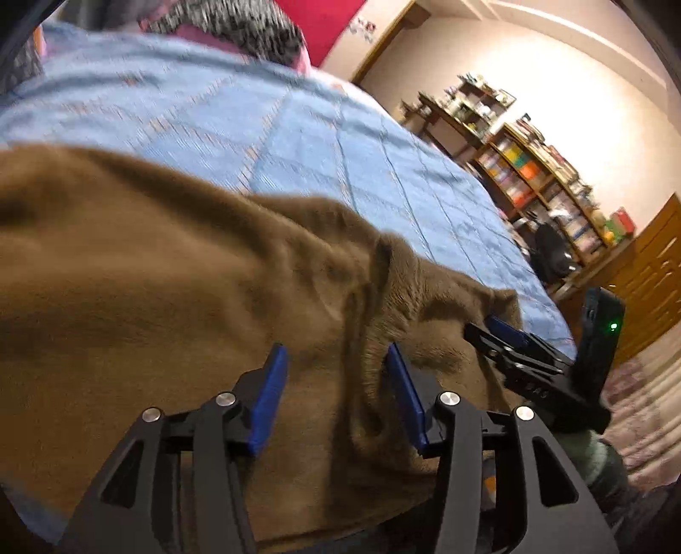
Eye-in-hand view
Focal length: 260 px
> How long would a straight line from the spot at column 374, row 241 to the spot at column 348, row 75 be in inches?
157.1
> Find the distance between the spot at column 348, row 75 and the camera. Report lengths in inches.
115.2
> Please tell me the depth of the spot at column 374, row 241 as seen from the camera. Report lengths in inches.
9.1
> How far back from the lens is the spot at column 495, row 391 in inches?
7.4
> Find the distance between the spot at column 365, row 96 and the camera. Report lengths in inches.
81.1
